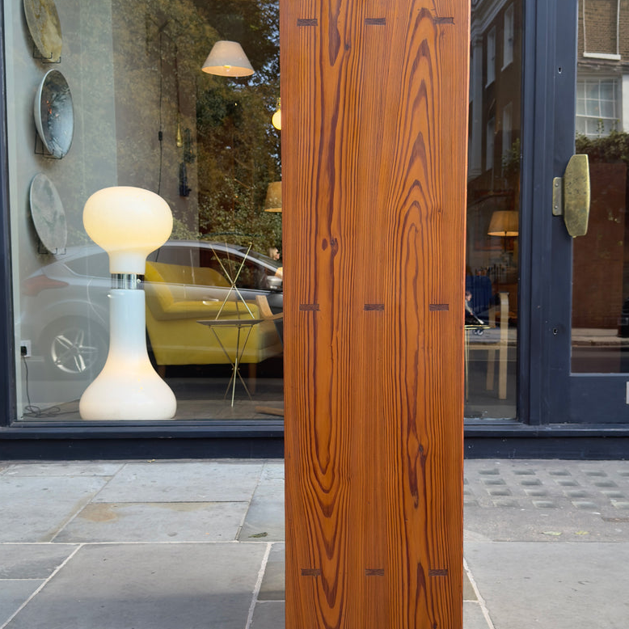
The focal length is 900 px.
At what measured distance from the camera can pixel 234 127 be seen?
6.28 m

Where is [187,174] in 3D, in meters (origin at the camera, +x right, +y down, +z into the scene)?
(-0.88, -0.97, 6.35)

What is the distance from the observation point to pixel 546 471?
4.81m

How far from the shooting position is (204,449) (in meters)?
5.21

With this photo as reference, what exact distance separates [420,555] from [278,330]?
3.20m

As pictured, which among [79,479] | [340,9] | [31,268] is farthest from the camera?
[31,268]

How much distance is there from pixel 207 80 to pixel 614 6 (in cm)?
276

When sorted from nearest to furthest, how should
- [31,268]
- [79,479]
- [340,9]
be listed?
[340,9] < [79,479] < [31,268]

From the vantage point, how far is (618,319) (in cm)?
520

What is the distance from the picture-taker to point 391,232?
224 centimetres

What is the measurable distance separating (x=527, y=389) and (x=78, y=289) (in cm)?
293

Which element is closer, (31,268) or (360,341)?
(360,341)

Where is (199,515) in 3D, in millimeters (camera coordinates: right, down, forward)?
(-520, 909, 4049)

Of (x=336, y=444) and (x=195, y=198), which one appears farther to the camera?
(x=195, y=198)

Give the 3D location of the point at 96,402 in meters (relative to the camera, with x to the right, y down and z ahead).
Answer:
(-1.33, 0.54, 5.52)

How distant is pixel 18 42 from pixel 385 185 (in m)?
4.05

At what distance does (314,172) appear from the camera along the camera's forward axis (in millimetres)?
2241

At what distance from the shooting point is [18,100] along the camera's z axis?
18.2 feet

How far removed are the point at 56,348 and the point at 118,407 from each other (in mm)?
627

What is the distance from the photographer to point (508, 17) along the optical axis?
528cm

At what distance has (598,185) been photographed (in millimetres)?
5180

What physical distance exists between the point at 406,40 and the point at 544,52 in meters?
3.19

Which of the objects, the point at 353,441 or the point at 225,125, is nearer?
the point at 353,441
